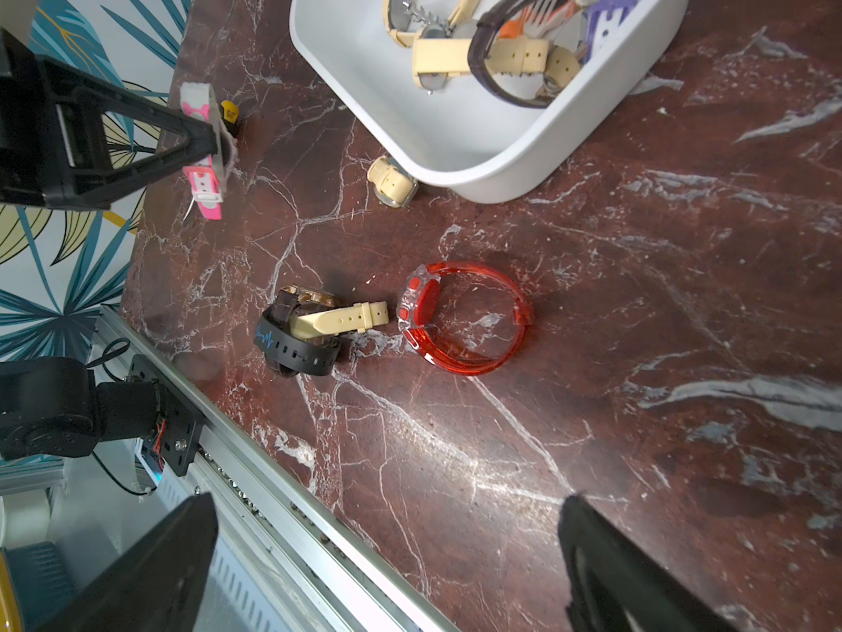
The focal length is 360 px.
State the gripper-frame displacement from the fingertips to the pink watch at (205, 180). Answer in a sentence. I can touch the pink watch at (205, 180) with my fingertips by moving 11.2 cm left, 5.6 cm up and 17.1 cm forward.
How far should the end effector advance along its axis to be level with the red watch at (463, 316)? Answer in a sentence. The red watch at (463, 316) lies ahead of the gripper tips, along the gripper axis, by 14.4 cm.
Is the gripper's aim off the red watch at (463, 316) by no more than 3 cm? no
